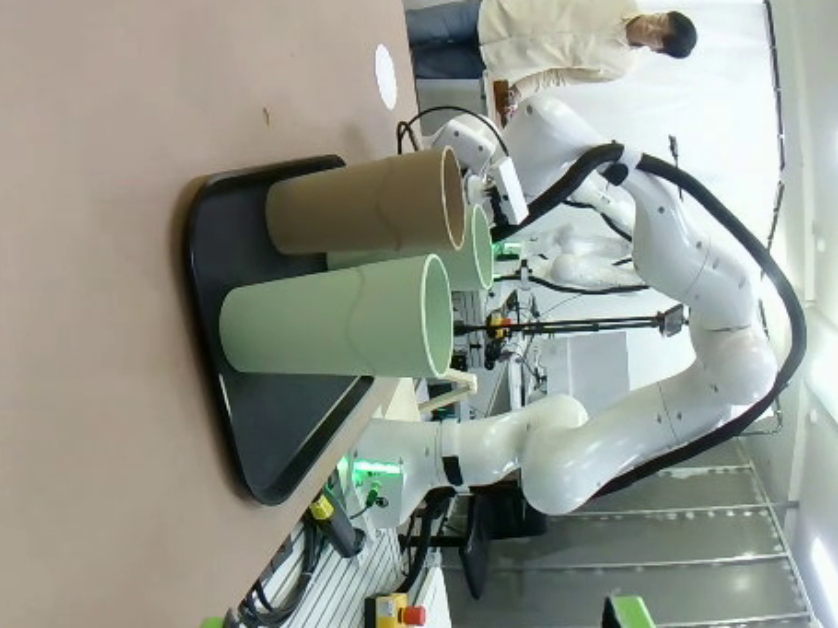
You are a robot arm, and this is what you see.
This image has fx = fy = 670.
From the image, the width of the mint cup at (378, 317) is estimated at 69 millimeters.
